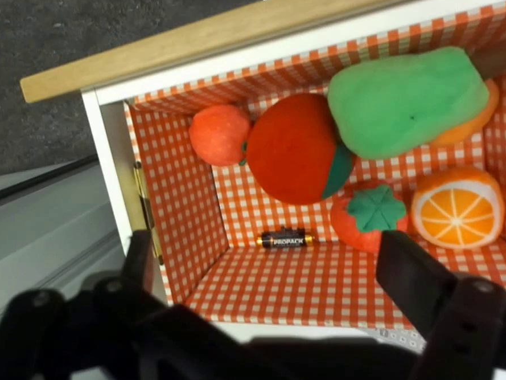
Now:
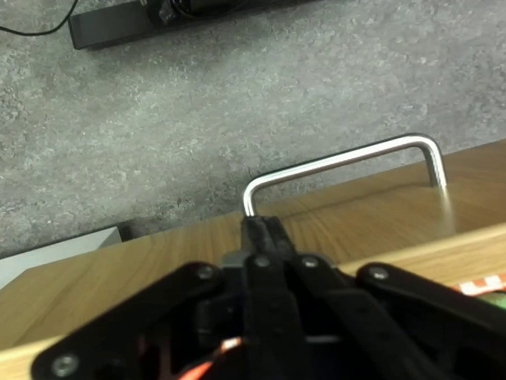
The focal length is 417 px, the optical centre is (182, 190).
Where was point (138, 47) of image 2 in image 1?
out of view
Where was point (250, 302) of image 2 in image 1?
on the gripper
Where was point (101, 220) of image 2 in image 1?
hidden
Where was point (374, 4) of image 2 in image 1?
out of view
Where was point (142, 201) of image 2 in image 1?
hidden
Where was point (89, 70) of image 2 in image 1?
out of view
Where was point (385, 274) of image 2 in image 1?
on the gripper
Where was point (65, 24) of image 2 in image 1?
out of view
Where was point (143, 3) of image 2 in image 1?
out of view
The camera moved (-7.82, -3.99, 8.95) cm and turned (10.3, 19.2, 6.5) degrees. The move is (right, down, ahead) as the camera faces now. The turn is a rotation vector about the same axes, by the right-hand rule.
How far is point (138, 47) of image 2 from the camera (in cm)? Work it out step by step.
In image 1: out of view, so can't triangulate
Depth by eye ≈ 96.0 cm
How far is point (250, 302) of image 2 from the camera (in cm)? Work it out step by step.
In image 1: it moves with the camera, so can't triangulate
Depth by eye ≈ 10.0 cm
